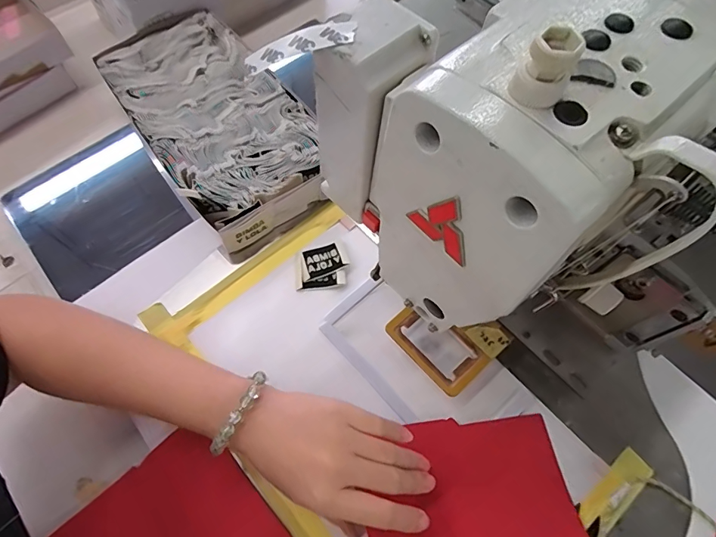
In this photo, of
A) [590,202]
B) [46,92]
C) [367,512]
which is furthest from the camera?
[46,92]

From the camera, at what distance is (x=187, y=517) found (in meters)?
0.32

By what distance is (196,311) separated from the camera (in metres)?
0.40

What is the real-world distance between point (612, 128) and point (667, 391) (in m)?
0.33

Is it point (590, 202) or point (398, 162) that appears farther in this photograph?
point (398, 162)

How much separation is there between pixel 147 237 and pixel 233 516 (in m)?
0.28

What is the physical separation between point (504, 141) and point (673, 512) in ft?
1.16

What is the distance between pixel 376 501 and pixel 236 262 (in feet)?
0.82

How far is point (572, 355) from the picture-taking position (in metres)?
0.36

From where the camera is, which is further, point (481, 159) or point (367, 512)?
point (367, 512)

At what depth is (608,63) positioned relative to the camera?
0.599 ft

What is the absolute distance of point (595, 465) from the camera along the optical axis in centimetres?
35.9

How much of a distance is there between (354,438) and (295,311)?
0.14 m

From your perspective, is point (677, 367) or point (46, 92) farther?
point (46, 92)

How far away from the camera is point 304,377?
1.255 feet

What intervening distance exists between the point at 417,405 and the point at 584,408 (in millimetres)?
138

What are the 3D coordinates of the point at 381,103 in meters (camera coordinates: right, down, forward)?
(0.011, -0.080, 0.211)

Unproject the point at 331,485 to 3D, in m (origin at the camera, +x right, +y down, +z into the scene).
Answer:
(-0.018, 0.136, 0.270)

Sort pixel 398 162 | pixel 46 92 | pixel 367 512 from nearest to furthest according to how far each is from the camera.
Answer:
pixel 398 162 → pixel 367 512 → pixel 46 92

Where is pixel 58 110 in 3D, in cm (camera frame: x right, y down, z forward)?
(-38.9, -20.6, 52.4)

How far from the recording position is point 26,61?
0.47 metres

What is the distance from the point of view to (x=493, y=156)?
169 mm

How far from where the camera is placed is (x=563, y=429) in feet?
1.21
